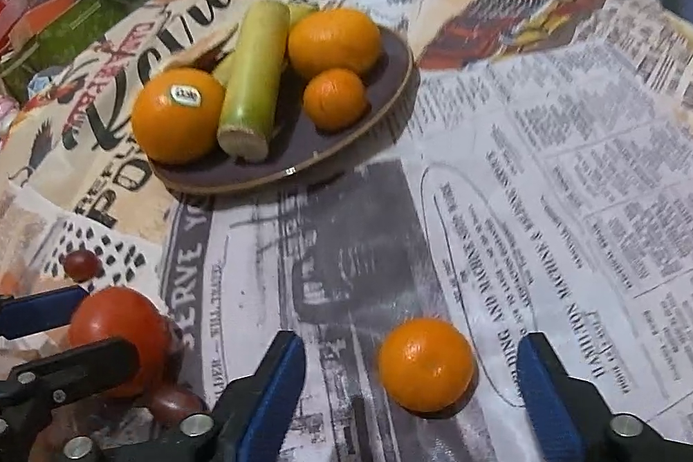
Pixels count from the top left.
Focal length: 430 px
- In this image, is the loose mandarin narrower than 3 inches?
- yes
